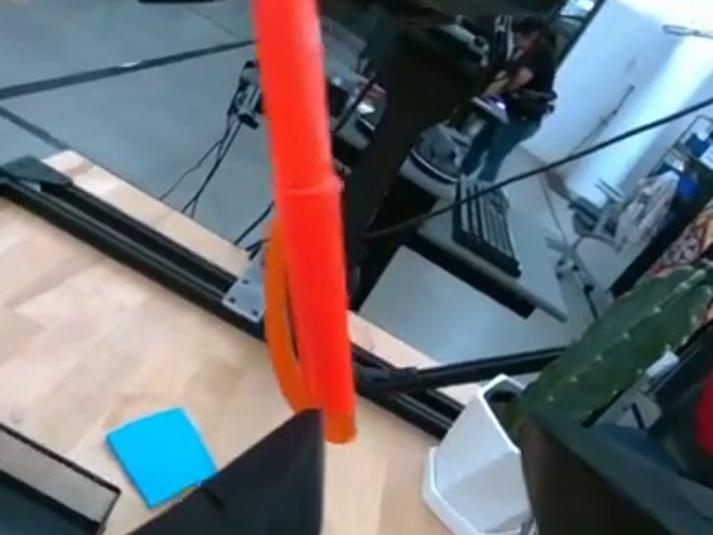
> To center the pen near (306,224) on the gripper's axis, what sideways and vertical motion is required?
Left by 0.020 metres / up by 0.036 metres.
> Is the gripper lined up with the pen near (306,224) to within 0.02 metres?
no
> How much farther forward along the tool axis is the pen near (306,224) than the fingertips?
Roughly 0.009 metres.
